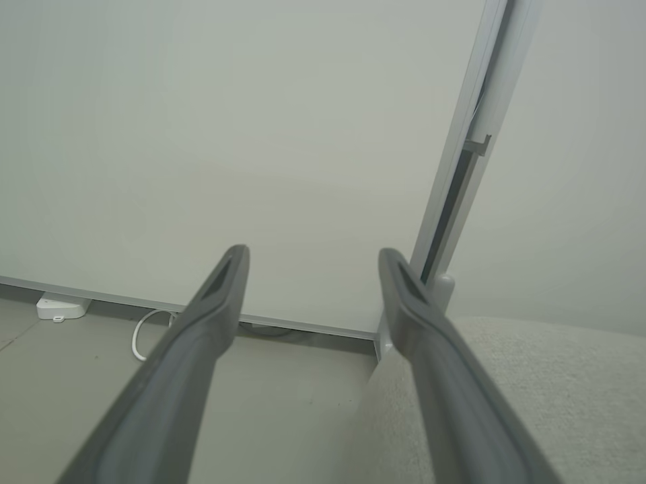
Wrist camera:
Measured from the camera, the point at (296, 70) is 49.1 centimeters away.
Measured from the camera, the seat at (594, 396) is 24.0 centimeters away.
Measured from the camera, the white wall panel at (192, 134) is 53.6 centimeters away.
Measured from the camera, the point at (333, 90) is 50.2 centimeters away.
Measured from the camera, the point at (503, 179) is 55.1 centimeters away.
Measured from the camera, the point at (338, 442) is 55.8 centimeters away.
